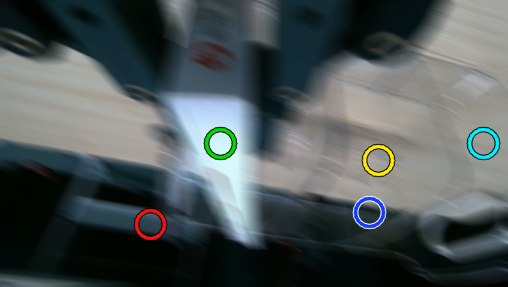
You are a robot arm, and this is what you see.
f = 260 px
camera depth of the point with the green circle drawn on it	0.08 m.
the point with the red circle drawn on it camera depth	1.55 m.
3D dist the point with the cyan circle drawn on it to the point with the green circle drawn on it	0.24 m.
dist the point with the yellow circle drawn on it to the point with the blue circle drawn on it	0.13 m.
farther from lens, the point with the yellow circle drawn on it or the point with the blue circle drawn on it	The point with the yellow circle drawn on it.
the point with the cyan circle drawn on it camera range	0.21 m.
